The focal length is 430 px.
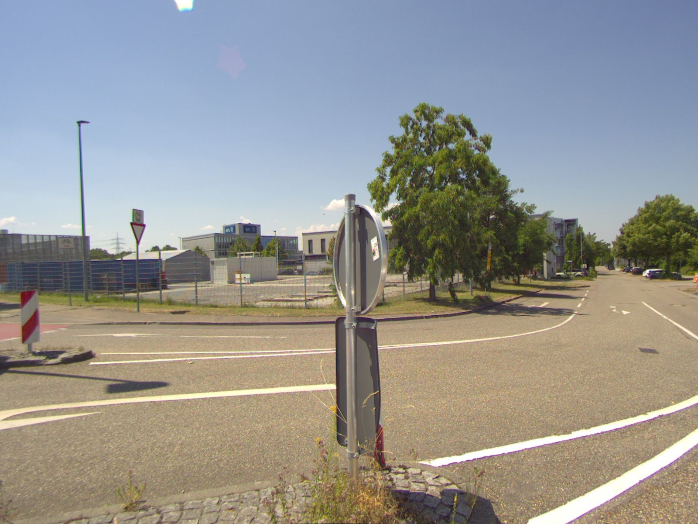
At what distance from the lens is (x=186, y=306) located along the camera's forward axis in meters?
14.2

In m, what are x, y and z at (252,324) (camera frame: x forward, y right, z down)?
(11.33, -2.57, 1.59)

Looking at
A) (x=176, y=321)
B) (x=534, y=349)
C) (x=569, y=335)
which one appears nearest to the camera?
(x=534, y=349)

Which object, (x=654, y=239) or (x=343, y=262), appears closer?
(x=343, y=262)

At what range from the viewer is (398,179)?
19.7 metres

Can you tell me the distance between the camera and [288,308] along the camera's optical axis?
14.7m

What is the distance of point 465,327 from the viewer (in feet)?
36.9

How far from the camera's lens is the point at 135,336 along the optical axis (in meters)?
8.71

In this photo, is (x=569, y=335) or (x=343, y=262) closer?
(x=343, y=262)

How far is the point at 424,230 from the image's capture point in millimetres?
18658

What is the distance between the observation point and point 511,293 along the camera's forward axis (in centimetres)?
2648

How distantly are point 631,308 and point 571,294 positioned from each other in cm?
1005

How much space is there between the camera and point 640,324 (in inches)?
535

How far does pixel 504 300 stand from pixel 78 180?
20.7m

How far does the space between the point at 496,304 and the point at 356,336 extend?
41.8ft

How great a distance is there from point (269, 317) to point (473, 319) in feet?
20.4

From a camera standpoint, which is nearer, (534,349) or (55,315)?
(534,349)

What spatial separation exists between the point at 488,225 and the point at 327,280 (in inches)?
1201

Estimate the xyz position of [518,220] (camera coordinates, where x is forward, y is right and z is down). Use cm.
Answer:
(3381, 1318, -309)

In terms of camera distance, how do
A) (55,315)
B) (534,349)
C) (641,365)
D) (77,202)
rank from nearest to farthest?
(641,365)
(534,349)
(55,315)
(77,202)

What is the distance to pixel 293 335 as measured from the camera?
9332 millimetres

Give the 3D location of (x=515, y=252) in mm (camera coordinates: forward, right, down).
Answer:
(29829, 11406, -619)

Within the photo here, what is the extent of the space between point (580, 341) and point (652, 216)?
214 feet
